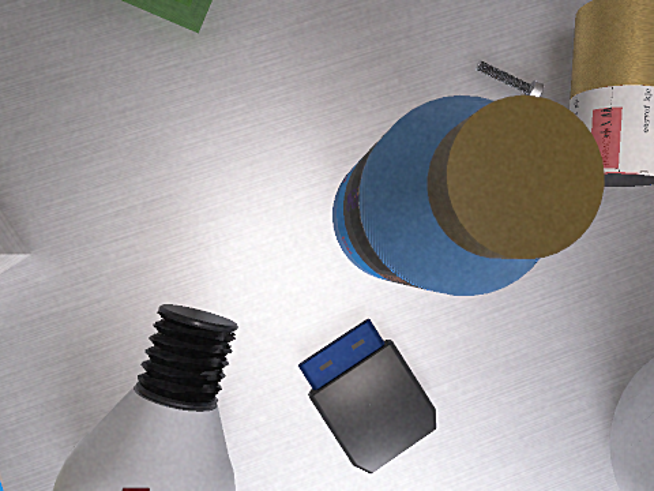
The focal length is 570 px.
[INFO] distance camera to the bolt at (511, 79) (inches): 8.3
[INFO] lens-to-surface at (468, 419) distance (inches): 8.4
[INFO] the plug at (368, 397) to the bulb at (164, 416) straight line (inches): 2.8
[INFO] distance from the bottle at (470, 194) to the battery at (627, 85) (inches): 4.7
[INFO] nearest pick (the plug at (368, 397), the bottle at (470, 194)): bottle
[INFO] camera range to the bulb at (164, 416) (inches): 6.4
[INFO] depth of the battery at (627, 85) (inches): 7.4
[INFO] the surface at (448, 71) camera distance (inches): 8.4
